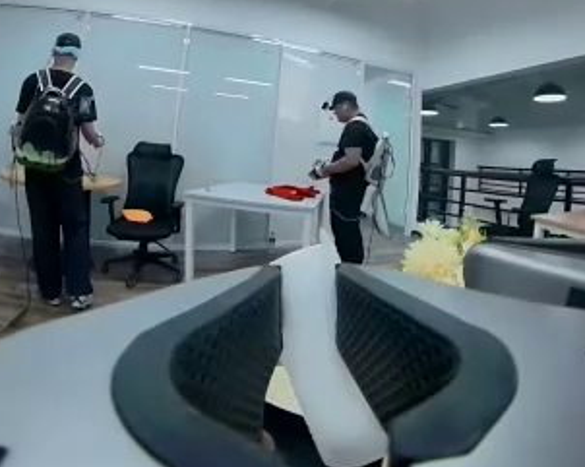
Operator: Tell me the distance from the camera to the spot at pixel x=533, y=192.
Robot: 2.30 meters.
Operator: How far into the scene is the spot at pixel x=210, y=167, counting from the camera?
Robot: 2.88 meters.
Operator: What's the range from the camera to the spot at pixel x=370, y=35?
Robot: 3.12 meters.
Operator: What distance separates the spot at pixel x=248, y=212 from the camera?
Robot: 3.16 meters.
